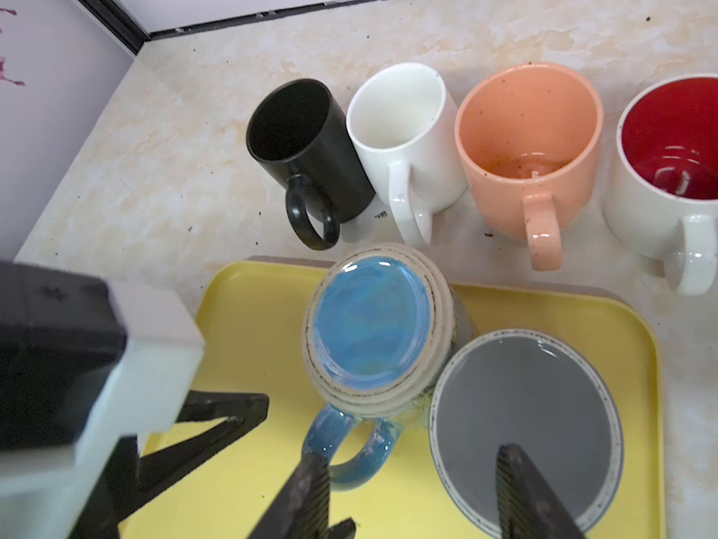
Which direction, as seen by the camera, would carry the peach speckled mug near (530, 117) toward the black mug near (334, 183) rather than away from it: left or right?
left

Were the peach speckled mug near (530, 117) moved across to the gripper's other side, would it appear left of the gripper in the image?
yes

